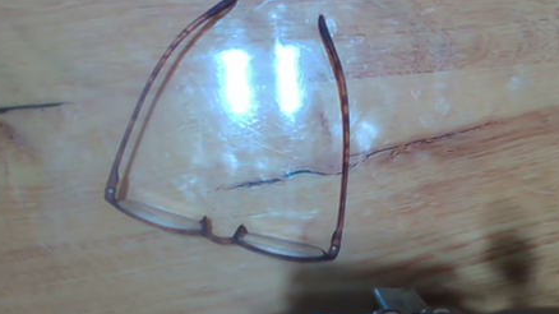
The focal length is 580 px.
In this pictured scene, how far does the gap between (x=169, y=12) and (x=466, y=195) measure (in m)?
0.206

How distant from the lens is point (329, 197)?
33.9cm

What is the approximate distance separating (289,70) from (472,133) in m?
0.115

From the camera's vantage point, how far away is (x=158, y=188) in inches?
13.43

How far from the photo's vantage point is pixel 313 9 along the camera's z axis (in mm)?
341

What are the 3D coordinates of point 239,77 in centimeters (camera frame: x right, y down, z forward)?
(-2.4, -4.7, 34.1)

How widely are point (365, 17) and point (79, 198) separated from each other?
0.199 meters

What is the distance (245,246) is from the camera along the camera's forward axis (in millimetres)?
340

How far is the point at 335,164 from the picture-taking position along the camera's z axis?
0.340m

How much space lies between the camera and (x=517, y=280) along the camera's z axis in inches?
13.26

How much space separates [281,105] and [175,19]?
0.080 metres

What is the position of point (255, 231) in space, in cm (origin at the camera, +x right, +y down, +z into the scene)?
(-1.4, 4.4, 34.0)

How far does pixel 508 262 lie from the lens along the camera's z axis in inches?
13.27

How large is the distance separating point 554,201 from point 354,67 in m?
0.142

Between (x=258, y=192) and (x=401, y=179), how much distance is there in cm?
8.5

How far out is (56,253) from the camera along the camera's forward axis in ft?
1.121

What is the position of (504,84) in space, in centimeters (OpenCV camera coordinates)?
(13.3, -4.2, 33.8)

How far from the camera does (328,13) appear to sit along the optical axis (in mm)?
341
